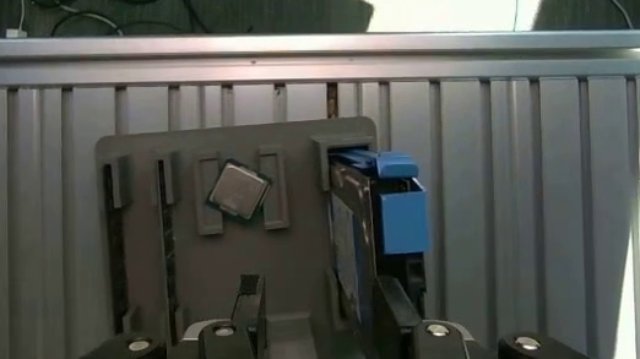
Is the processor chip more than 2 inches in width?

No

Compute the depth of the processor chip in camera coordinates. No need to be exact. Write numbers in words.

Fourteen inches

